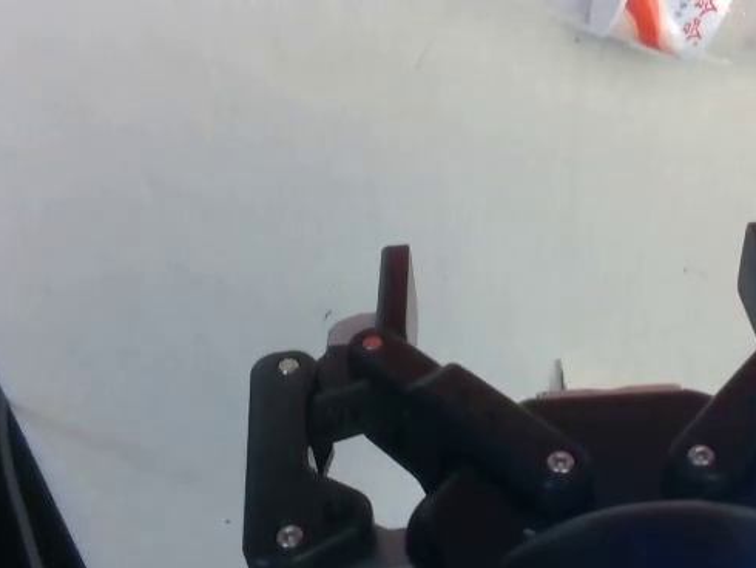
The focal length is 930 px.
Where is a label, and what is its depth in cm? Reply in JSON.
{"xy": [675, 27], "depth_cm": 44.2}
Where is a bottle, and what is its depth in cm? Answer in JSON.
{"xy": [747, 31], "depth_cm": 44.5}
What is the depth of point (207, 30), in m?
0.494
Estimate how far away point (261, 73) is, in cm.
50.8
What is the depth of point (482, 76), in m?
0.512
